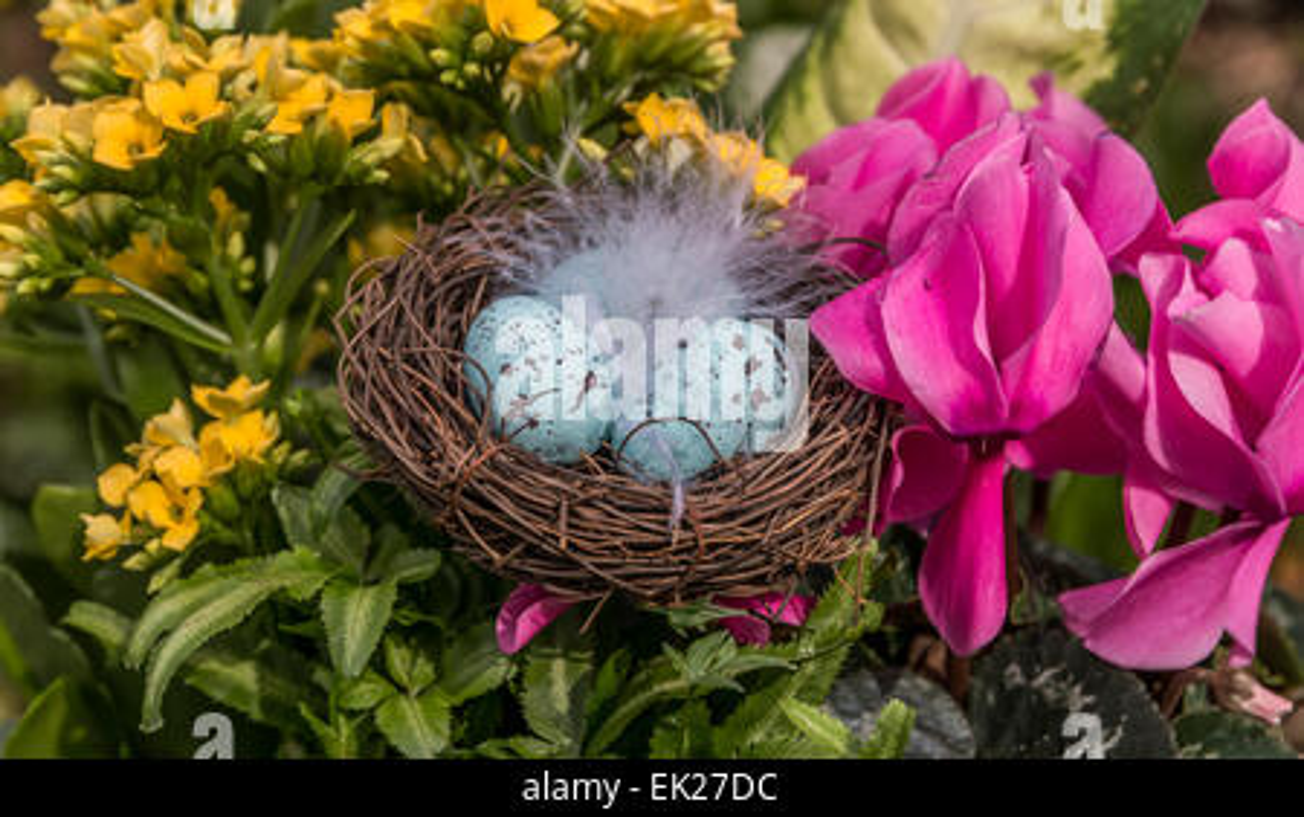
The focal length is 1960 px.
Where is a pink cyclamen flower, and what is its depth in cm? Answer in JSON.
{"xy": [975, 363], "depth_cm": 25.5}
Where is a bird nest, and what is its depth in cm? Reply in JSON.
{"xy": [586, 493], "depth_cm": 25.5}
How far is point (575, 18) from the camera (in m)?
0.287
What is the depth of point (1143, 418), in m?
0.261
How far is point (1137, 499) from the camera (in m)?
0.267
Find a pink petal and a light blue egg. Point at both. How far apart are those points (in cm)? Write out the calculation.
Pink petal: at (1056, 308), depth ≈ 25.0 cm
Light blue egg: at (711, 398), depth ≈ 26.5 cm
Gap across the image ≈ 4.5 cm
Depth gap = 26.5 - 25.0 = 1.5 cm
Straight-line distance = √(gap across the image² + depth gap²) = √(4.5² + 1.5²) = 4.7 cm
